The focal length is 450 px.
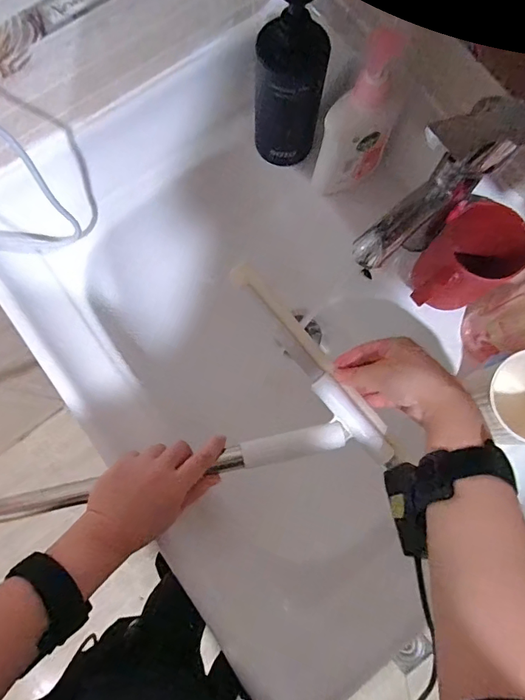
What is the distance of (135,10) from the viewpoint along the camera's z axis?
426 mm

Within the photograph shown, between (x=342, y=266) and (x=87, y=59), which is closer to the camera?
(x=87, y=59)

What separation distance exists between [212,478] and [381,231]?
0.265 meters

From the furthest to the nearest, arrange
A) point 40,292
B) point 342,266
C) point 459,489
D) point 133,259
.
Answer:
point 342,266 > point 133,259 > point 40,292 > point 459,489

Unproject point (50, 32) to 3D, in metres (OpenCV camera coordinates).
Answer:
(-0.184, -0.276, 0.393)

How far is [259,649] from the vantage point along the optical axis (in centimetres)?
41.3

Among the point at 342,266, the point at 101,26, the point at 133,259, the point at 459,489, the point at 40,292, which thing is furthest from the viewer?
the point at 342,266

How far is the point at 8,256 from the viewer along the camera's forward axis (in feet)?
1.584

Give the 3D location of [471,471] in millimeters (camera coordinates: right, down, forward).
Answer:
(144, 84, 312)

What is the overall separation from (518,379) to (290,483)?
10.38 inches

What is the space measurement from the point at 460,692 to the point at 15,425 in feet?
3.878

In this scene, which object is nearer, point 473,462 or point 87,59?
point 473,462

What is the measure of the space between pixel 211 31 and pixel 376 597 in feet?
1.992

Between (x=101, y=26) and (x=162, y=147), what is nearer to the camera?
(x=101, y=26)

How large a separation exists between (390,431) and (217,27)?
18.34 inches

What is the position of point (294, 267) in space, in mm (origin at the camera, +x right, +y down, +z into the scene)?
(43, -112, 615)

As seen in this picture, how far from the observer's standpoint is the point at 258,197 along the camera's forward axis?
22.88 inches

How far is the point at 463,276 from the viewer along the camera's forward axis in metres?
0.402

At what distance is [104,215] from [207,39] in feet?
0.731

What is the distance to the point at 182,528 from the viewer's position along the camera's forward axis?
43.1 centimetres

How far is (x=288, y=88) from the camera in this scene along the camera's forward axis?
41.9 cm

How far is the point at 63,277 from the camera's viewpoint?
0.496 metres

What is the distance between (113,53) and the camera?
1.472ft
